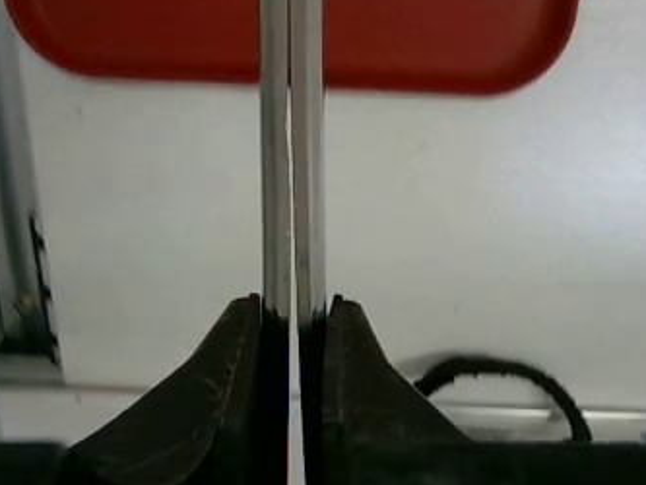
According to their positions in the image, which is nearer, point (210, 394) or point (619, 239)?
point (210, 394)

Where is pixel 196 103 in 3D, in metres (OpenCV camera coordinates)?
(-0.053, -0.059, 0.323)

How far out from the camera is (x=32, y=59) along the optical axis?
1.032ft

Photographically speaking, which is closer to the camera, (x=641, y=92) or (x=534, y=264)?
(x=641, y=92)

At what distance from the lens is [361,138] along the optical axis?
1.079 feet

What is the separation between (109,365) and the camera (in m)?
0.39

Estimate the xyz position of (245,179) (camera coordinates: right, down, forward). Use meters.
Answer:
(-0.034, -0.028, 0.340)

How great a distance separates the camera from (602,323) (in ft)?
1.23

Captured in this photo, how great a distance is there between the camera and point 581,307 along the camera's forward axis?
36.9cm

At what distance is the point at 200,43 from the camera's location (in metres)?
0.31

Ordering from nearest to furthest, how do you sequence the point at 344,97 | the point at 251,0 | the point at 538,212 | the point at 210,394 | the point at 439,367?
the point at 210,394
the point at 251,0
the point at 344,97
the point at 538,212
the point at 439,367

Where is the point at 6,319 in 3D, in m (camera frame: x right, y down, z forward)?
(-0.177, 0.043, 0.429)

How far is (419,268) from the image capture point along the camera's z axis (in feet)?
1.18

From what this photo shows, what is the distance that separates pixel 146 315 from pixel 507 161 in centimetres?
18.7

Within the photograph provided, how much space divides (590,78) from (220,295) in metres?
0.20

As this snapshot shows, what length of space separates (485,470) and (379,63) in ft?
0.95

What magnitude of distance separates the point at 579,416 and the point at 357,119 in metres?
0.19

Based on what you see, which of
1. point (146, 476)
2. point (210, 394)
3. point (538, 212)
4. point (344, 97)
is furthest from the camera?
point (538, 212)

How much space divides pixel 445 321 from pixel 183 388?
0.29 metres

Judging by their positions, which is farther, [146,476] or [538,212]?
[538,212]

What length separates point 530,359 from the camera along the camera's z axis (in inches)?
15.18

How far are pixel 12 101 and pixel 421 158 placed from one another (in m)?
0.19

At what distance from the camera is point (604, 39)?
306 mm
